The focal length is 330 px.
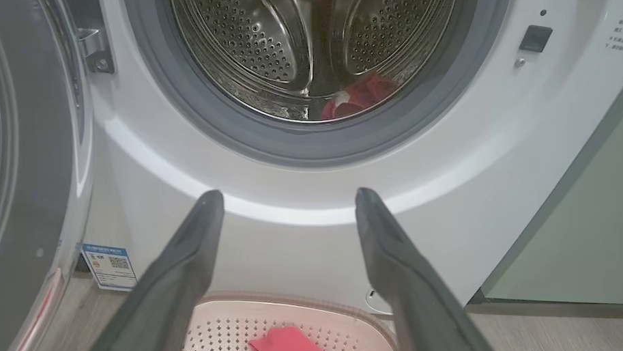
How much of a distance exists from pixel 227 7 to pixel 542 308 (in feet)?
2.586

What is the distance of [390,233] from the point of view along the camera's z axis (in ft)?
0.273

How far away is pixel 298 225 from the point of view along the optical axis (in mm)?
443

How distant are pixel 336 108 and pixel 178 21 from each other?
0.209 m

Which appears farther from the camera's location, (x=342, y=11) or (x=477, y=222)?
(x=477, y=222)

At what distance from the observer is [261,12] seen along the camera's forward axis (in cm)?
38.5

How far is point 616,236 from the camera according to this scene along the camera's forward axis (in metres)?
0.479

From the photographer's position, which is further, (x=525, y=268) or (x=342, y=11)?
(x=525, y=268)

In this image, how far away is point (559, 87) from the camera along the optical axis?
326 mm

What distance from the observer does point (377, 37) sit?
38.0 centimetres

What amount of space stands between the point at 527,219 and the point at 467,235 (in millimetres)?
75

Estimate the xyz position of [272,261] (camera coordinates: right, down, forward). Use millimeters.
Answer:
(-57, 127, 492)

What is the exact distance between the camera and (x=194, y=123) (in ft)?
1.234

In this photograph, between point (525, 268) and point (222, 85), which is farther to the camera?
point (525, 268)

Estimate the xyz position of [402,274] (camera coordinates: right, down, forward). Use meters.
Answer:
(0.020, 0.022, 0.074)

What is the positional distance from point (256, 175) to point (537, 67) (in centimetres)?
32.0

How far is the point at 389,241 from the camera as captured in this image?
0.264 feet

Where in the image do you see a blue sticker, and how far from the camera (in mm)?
(110, 265), 512 mm
